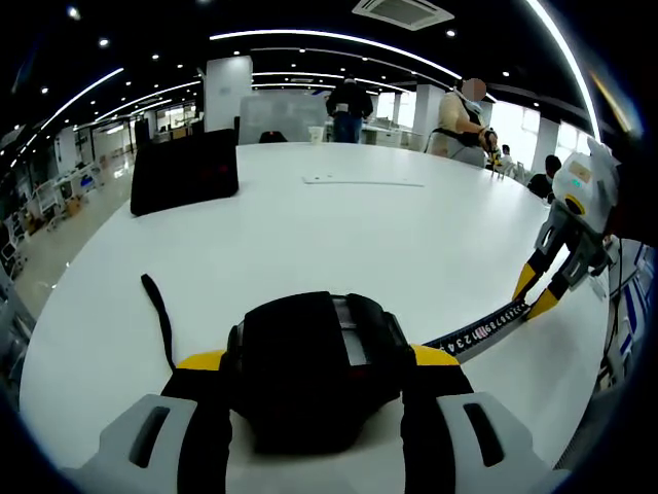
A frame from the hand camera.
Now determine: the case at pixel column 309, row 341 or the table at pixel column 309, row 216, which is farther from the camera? table
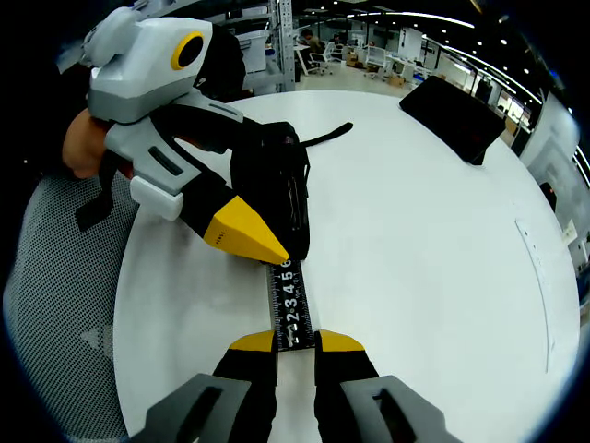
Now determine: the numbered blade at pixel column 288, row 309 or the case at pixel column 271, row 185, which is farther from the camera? case
